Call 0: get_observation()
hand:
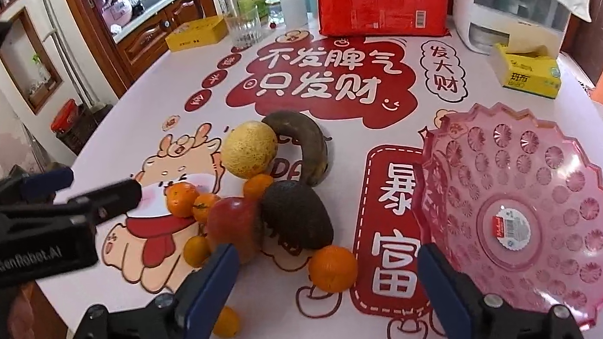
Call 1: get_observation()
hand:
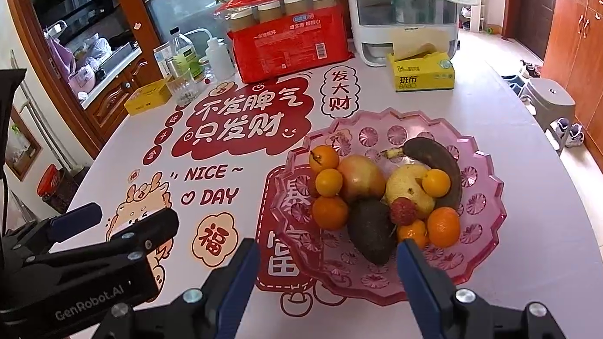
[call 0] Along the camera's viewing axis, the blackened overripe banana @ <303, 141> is 32.6 centimetres out.
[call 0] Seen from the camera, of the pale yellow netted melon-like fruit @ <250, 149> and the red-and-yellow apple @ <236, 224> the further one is the pale yellow netted melon-like fruit.
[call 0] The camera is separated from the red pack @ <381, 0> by 45.1 centimetres.
